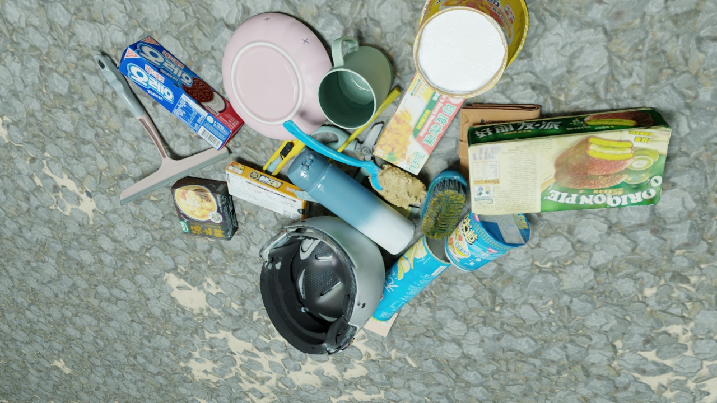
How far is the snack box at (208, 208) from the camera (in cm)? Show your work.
Opposite edges: (175, 208), (234, 208)
True span parallel to the image plane ≈ 11.4 cm
Apparent span = 234 - 175 = 59 px
Focal length ≈ 510 px
Depth = focal length × true span / apparent span = 510 × 11.4 / 59 = 98.5 cm
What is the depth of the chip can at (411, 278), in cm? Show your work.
Opposite edges: (372, 316), (444, 251)
True span parallel to the image plane ≈ 17.2 cm
Apparent span = √((444 - 372)² + (316 - 251)²) = 97 px
Depth = focal length × true span / apparent span = 510 × 17.2 / 97 = 90.4 cm
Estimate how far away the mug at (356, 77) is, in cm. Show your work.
Opposite edges: (371, 46), (333, 124)
True span parallel to the image plane ≈ 11.7 cm
Apparent span = √((371 - 333)² + (124 - 46)²) = 87 px
Depth = focal length × true span / apparent span = 510 × 11.7 / 87 = 68.6 cm
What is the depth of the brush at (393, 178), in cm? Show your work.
Opposite edges: (283, 126), (422, 201)
True span parallel to the image plane ≈ 23.6 cm
Apparent span = √((422 - 283)² + (201 - 126)²) = 158 px
Depth = focal length × true span / apparent span = 510 × 23.6 / 158 = 76.2 cm
